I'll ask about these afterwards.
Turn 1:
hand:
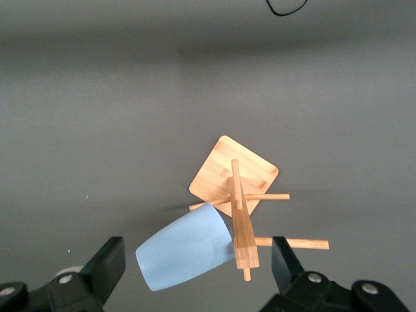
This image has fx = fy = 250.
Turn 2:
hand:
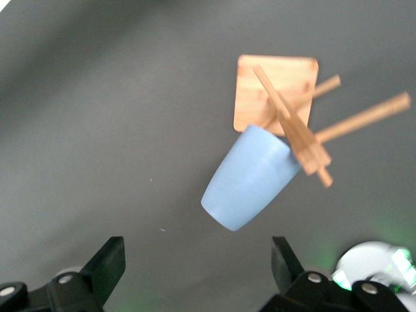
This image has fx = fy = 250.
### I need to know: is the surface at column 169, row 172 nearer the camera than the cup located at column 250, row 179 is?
No

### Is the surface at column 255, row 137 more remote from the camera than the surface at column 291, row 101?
No

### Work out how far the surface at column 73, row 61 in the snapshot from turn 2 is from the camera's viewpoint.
~22.7 inches

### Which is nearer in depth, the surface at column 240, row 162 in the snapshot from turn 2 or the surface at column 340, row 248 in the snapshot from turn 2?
The surface at column 240, row 162 in the snapshot from turn 2

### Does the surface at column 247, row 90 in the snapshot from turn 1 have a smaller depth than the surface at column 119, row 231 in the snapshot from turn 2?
Yes

